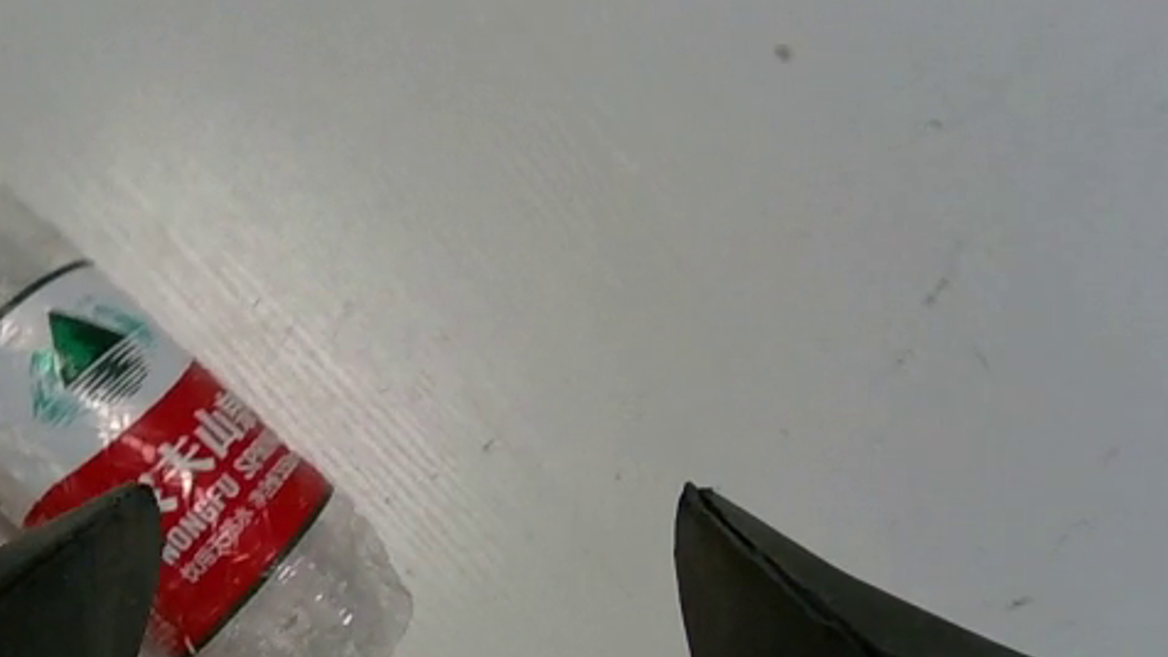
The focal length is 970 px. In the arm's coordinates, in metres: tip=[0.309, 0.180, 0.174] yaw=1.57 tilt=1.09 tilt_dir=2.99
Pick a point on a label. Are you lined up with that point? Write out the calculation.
Label: pixel (70, 399)
Spot straight below the gripper: (317, 536)
Error right in the picture ≈ -0.061 m
Error up in the picture ≈ 0.030 m
Picture right, in the arm's axes = (cos(yaw), sin(yaw)) = (cos(1.57), sin(1.57)) = (0.001, 1.000)
Picture up, in the arm's axes = (-sin(yaw), cos(yaw)) = (-1.000, 0.001)
Move = error right × picture right + error up × picture up = -0.061 × (0.001, 1.000) + 0.030 × (-1.000, 0.001) = (-0.030, -0.061) m
Target = tip + move = (0.309, 0.180) + (-0.030, -0.061) = (0.279, 0.119) m
Length of the move = √((-0.030)² + (-0.061)²) = 0.068 m
Lined up (within 0.02 m)? 0.068 ≥ 0.02, so no
